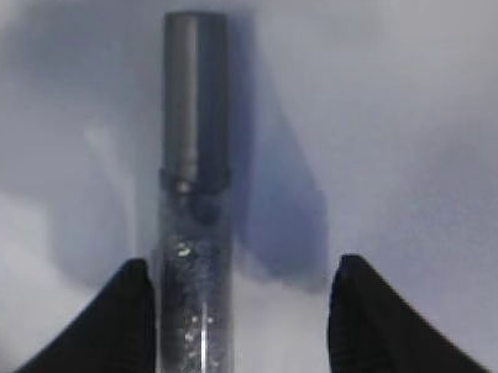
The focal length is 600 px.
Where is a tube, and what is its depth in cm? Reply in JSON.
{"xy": [195, 184], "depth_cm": 11.1}
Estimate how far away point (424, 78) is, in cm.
11.8
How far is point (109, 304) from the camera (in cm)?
9.6
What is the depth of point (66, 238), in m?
0.13
